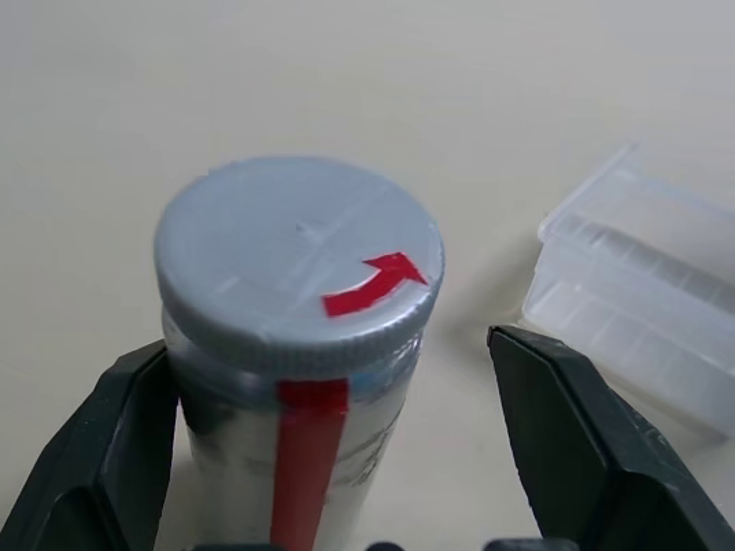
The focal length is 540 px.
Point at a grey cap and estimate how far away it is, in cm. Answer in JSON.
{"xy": [263, 243], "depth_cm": 8.5}
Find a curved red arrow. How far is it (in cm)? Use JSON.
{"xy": [395, 266], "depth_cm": 8.2}
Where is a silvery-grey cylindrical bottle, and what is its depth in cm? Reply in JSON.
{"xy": [300, 263], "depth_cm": 8.2}
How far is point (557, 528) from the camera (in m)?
0.089
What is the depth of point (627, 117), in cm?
37.0
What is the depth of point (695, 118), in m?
0.374
